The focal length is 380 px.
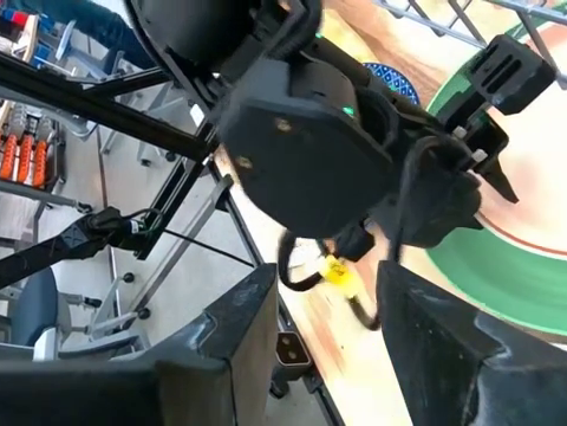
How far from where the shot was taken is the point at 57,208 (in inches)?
134.32

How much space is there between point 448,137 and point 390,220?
0.174 ft

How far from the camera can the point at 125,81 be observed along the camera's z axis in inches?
23.43

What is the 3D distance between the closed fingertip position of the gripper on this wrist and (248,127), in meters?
0.073

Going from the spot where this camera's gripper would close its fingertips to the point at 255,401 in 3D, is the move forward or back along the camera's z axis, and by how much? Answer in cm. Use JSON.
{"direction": "back", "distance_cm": 3.6}

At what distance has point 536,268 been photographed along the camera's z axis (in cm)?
29.3

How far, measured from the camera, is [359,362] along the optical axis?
385mm

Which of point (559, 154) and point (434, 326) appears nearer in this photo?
point (434, 326)

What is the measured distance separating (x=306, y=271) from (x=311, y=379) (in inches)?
4.77

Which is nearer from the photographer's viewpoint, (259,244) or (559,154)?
(559,154)

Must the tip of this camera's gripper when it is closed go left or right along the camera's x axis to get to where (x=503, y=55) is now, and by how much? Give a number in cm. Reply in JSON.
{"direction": "right", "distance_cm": 11.3}

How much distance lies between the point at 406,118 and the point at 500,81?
61mm

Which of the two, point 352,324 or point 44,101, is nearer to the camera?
point 352,324

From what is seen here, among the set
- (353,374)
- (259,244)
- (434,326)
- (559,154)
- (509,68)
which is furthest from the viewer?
(259,244)

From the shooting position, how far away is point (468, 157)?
0.632 ft

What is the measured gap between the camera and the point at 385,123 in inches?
8.43

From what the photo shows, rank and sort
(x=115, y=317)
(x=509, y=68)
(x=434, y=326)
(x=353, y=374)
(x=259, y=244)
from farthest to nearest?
(x=115, y=317)
(x=259, y=244)
(x=353, y=374)
(x=509, y=68)
(x=434, y=326)

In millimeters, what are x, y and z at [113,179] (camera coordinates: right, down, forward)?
(-1378, -275, 3158)

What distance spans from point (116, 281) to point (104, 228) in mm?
1958

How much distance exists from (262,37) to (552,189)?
0.854 feet

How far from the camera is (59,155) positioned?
4403mm

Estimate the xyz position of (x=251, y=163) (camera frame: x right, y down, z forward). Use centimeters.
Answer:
(-1.4, -2.1, 16.4)

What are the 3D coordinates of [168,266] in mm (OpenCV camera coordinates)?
(-635, 297, 2142)

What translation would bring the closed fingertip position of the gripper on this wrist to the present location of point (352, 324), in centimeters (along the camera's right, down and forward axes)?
(5.9, 9.9, 29.4)

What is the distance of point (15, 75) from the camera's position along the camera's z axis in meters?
0.529

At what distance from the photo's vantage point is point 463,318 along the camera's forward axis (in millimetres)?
69

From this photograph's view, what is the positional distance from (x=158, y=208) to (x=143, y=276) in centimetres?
168.9
